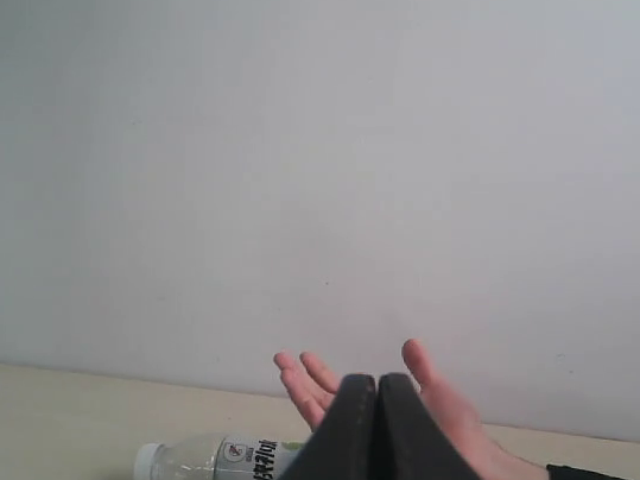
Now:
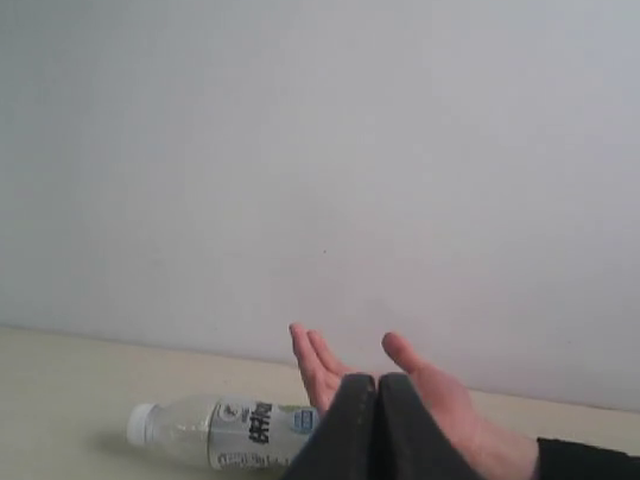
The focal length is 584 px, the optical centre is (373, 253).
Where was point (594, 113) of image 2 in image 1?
[588, 147]
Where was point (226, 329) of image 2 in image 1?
[229, 365]
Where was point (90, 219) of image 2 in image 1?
[95, 258]
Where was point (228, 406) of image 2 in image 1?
[233, 446]
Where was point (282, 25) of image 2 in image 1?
[281, 68]
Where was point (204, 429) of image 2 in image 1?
[209, 469]
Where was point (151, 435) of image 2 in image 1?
[157, 476]
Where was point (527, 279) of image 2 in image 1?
[528, 311]
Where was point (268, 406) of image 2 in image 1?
[273, 445]
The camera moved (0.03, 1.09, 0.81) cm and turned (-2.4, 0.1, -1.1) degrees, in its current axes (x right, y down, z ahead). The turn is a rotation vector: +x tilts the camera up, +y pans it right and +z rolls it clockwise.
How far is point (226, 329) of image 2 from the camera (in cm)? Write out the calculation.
In image 1: (229, 365)
Lens distortion: small
With the camera's turn undone = (229, 365) rotated by (2.4, -0.1, 1.1) degrees = (227, 337)
Disparity in y = 337 - 329 = 8 px, too small to triangulate
Depth by eye ~ 78.3 cm
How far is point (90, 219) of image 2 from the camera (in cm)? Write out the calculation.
In image 1: (95, 258)
Lens distortion: small
With the camera's turn undone = (95, 258) rotated by (2.4, -0.1, 1.1) degrees = (94, 228)
Disparity in y = 228 - 219 = 9 px, too small to triangulate
Depth by eye ~ 77.8 cm
